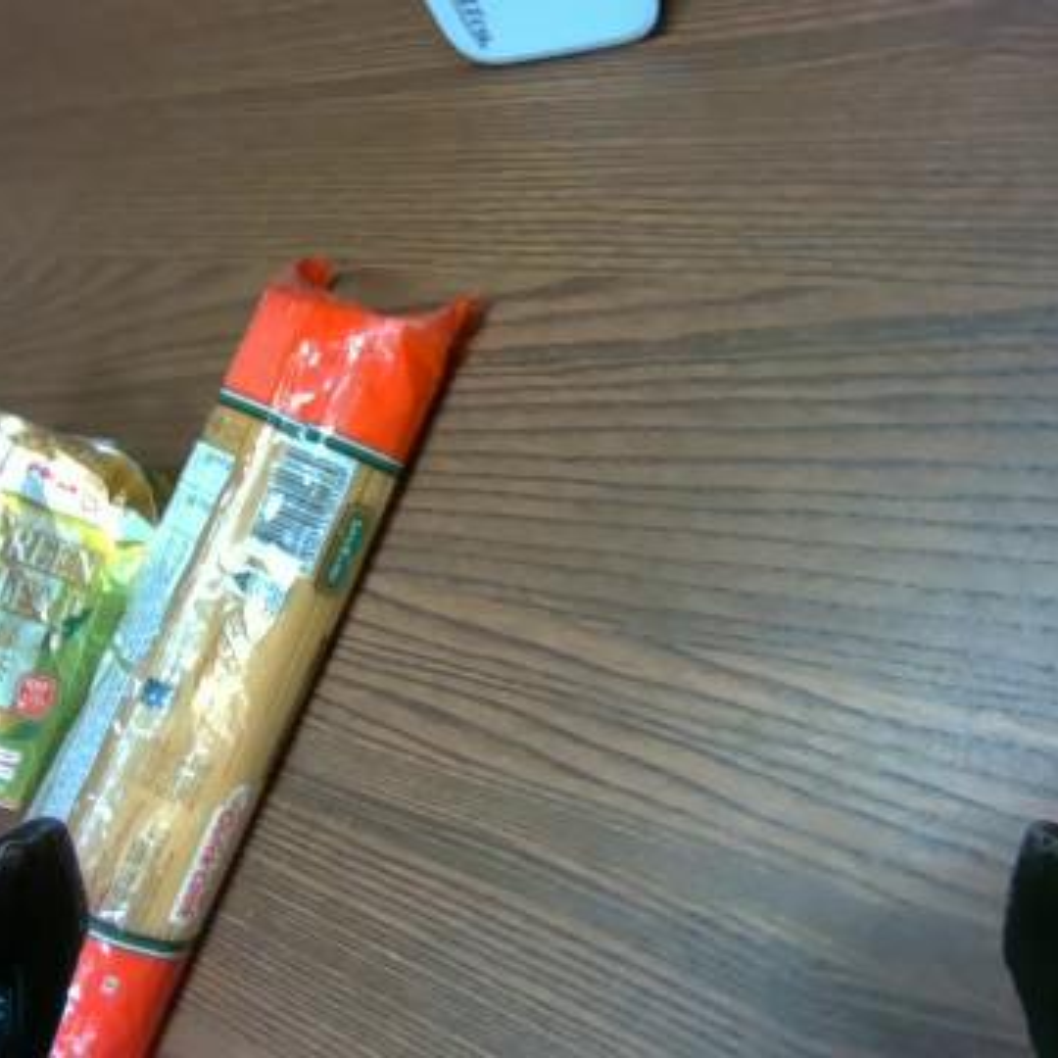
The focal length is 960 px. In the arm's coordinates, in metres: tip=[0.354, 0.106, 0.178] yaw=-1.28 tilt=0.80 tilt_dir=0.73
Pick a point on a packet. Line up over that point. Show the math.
Packet: pixel (336, 368)
Where the gripper would land: (817, 830)
Gap right in the image ~ -0.147 m
Gap up in the image ~ 0.150 m
Image right, in the arm's axes = (cos(yaw), sin(yaw)) = (cos(-1.28), sin(-1.28)) = (0.287, -0.958)
Image up, in the arm's axes = (-sin(yaw), cos(yaw)) = (0.958, 0.287)
Move = gap right * image right + gap up * image up = -0.147 * (0.287, -0.958) + 0.150 * (0.958, 0.287) = (0.102, 0.184) m
New position = tip + move = (0.354, 0.106) + (0.102, 0.184) = (0.456, 0.290) m
Length of the move = sqrt(0.102**2 + 0.184**2) = 0.210 m
Lined up before the move (within 0.02 m)? 0.210 >= 0.02, so no
